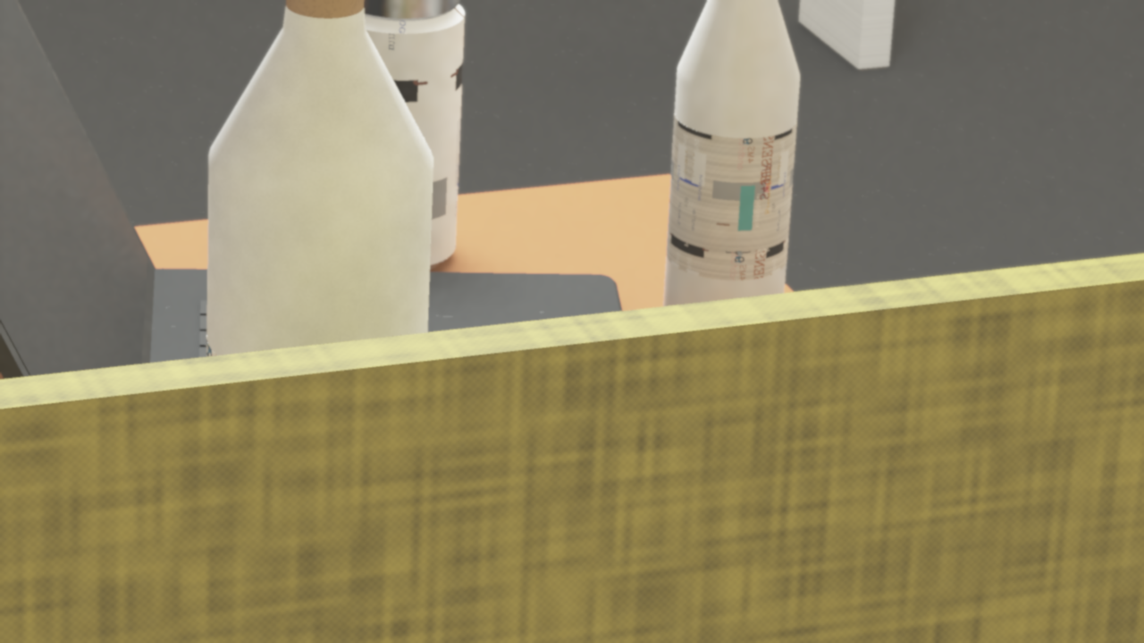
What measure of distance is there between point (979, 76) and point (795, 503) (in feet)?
11.022

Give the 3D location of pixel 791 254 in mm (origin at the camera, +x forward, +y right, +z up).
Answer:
(4102, 224, 69)

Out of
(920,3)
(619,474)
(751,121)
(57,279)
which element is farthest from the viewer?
(920,3)

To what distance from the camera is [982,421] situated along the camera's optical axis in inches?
51.72

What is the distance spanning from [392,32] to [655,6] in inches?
110.24

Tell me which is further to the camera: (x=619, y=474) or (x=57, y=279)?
(x=57, y=279)

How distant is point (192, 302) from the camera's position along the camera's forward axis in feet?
6.532

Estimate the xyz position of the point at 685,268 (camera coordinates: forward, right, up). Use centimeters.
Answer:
(198.3, 5.6, 2.6)

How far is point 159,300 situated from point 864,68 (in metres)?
2.692

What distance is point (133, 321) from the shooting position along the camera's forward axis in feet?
6.303

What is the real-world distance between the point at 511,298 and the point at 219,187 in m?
0.470

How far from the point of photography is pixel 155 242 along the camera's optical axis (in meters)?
2.090

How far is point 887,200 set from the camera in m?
4.251

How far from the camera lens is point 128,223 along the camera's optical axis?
2006mm

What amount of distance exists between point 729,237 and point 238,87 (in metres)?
2.555

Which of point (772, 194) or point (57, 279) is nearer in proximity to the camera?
point (57, 279)

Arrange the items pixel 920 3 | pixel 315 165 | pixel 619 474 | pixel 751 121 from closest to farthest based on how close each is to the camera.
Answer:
pixel 619 474 < pixel 315 165 < pixel 751 121 < pixel 920 3

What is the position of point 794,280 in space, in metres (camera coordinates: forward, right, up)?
(4.038, 0.223, 0.041)

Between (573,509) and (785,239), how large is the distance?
28.84 inches

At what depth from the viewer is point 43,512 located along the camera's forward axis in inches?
47.31

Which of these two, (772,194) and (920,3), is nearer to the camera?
(772,194)

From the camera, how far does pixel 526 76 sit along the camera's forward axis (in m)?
4.548

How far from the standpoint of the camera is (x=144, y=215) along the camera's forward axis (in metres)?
4.116
